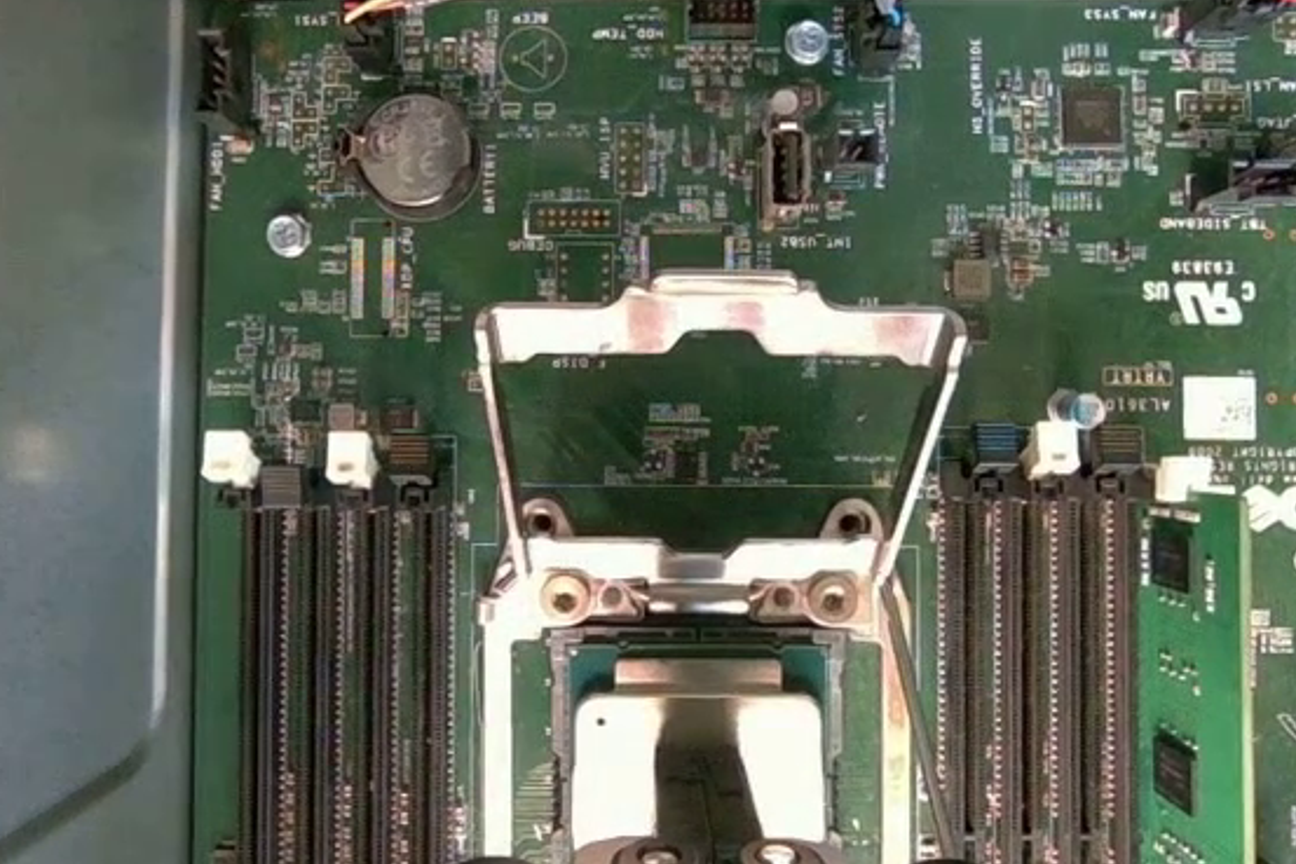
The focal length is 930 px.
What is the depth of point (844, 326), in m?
0.117
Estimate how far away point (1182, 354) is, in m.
0.167
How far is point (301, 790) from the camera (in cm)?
16.3
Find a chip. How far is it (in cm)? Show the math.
Pixel: (1090, 108)
Opposite edges: (1093, 85), (1093, 146)
Span in the image = 146 - 85 = 61 px
Real span ~ 1.1 cm
Depth = focal length * real span / span in the image = 930 * 1.1 / 61 = 16.8 cm
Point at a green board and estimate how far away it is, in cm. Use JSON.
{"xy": [1037, 127], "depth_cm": 16.8}
